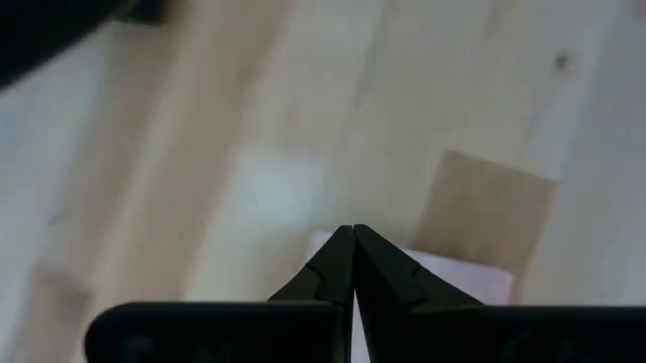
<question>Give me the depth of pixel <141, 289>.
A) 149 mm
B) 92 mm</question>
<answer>A)</answer>
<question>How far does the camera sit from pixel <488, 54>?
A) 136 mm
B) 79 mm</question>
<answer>A)</answer>
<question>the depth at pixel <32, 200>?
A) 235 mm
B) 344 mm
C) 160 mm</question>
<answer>C)</answer>
